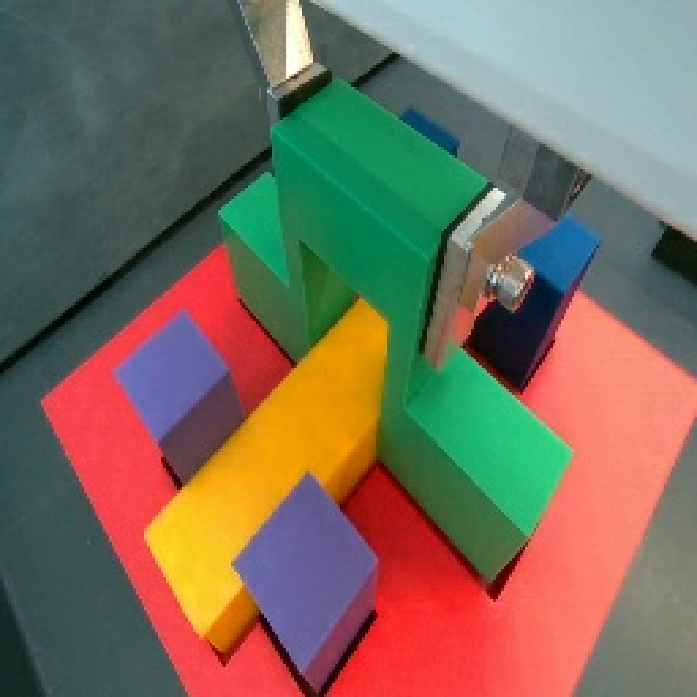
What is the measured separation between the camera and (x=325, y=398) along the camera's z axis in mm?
172

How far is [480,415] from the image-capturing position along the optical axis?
15.0cm

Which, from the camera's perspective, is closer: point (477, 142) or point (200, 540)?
point (200, 540)

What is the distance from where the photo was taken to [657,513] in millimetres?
229

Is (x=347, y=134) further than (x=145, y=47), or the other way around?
(x=145, y=47)

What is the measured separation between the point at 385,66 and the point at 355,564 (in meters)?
0.41

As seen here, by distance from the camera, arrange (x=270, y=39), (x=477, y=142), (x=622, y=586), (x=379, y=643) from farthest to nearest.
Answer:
(x=477, y=142)
(x=622, y=586)
(x=379, y=643)
(x=270, y=39)

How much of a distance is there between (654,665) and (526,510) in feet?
0.43

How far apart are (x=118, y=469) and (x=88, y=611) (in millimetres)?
71

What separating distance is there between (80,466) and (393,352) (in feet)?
0.49

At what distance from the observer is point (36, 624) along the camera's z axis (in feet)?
0.70

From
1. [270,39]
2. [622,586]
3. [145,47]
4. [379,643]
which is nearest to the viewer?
[270,39]

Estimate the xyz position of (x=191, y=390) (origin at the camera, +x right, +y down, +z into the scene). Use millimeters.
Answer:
(-50, 10, 144)

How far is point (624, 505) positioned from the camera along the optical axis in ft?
0.58

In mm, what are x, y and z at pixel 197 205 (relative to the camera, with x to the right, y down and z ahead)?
(-117, -90, 349)

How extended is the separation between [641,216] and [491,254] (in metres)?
0.30

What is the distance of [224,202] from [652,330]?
12.61 inches

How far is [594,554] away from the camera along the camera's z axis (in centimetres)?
17.0

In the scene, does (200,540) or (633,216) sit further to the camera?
(633,216)

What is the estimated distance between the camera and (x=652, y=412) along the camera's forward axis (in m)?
0.20

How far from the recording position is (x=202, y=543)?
147 mm

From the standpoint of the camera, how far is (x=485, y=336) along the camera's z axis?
20.1cm

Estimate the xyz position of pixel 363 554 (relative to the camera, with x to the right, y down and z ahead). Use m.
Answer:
(0.006, 0.042, 0.117)
